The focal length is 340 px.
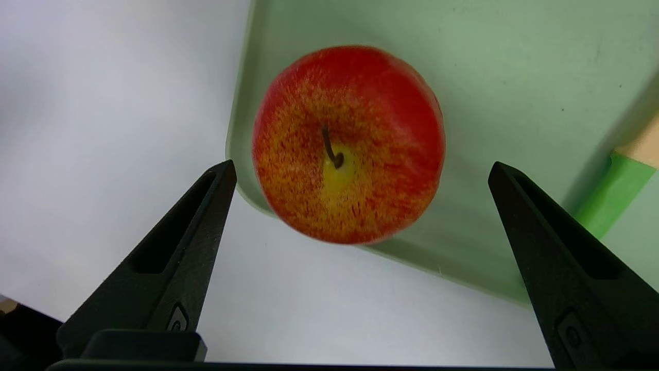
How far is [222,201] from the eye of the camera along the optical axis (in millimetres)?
115

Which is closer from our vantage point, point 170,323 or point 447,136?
point 170,323

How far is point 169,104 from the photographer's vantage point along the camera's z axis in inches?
8.23

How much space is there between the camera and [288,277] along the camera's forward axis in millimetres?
218

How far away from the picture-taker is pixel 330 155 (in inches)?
4.64

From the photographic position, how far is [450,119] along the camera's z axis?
168 millimetres

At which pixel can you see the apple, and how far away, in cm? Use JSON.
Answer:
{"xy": [349, 144], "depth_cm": 11.7}

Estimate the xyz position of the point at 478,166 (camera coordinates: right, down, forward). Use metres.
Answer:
(0.074, -0.012, 0.170)

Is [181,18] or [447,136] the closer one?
[447,136]

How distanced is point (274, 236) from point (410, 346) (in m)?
0.110

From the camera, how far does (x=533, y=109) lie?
15.9 cm

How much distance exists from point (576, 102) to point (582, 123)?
0.011m

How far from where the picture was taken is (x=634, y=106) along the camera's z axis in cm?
15.0

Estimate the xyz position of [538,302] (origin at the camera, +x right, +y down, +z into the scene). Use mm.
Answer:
(58, 32, 94)

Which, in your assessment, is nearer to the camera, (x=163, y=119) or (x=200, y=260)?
(x=200, y=260)

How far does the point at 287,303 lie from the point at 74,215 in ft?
0.564

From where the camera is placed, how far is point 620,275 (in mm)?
77

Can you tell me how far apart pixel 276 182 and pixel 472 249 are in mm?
116
